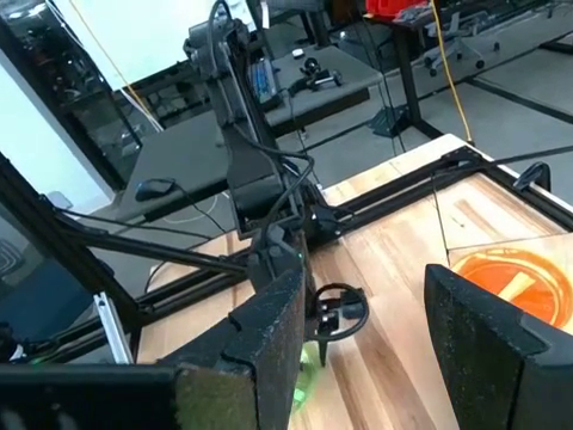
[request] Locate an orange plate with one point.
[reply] (547, 294)
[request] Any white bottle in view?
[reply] Nope
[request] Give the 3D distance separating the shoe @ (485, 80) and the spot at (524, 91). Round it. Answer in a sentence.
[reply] The camera can't see the shoe from here.
